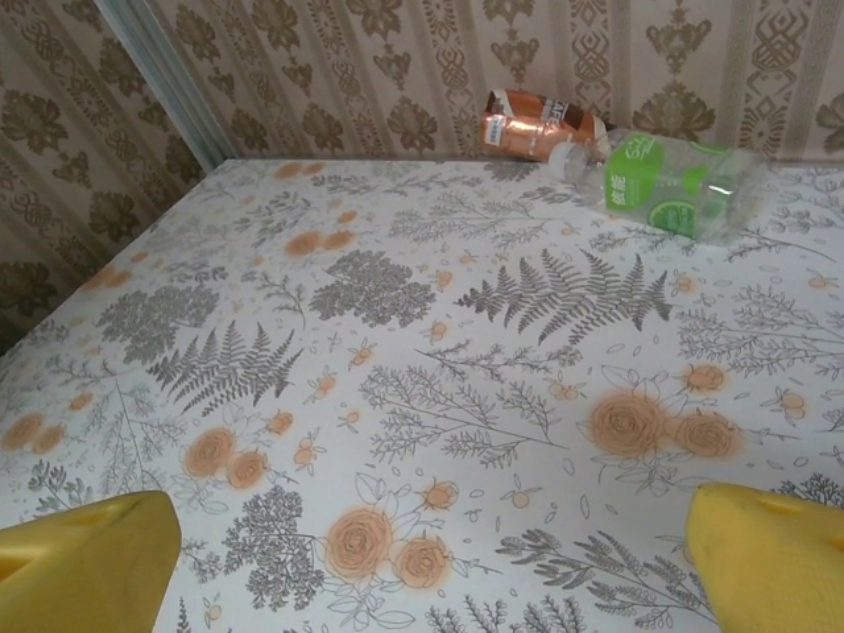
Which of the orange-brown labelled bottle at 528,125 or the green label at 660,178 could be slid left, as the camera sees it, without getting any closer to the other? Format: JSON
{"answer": "the orange-brown labelled bottle"}

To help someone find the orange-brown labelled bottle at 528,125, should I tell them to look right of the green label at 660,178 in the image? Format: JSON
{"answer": "no"}

